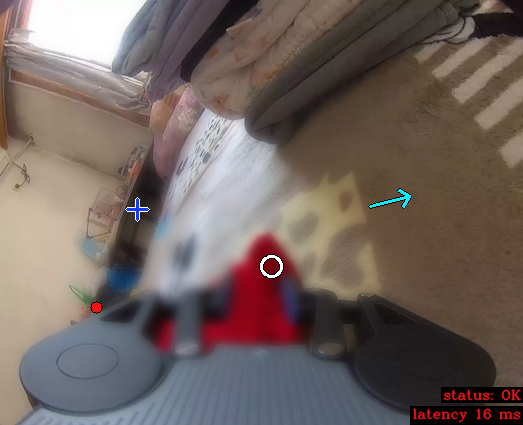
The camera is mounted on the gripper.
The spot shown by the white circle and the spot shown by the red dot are 145.4 cm apart.
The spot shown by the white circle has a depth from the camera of 15.8 cm.
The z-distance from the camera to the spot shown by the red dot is 114.2 cm.
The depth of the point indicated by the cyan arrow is 10.1 cm.
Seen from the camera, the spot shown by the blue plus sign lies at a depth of 203.9 cm.
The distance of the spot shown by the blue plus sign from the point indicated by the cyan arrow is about 226.7 cm.
